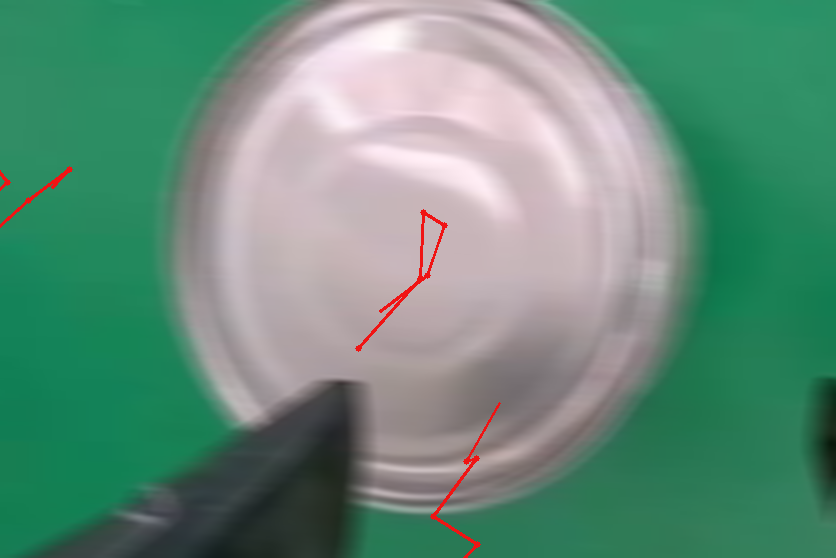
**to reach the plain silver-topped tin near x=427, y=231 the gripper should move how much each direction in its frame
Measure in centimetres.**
Head 2.6 cm to the left, 1.7 cm up and 2.6 cm forward.

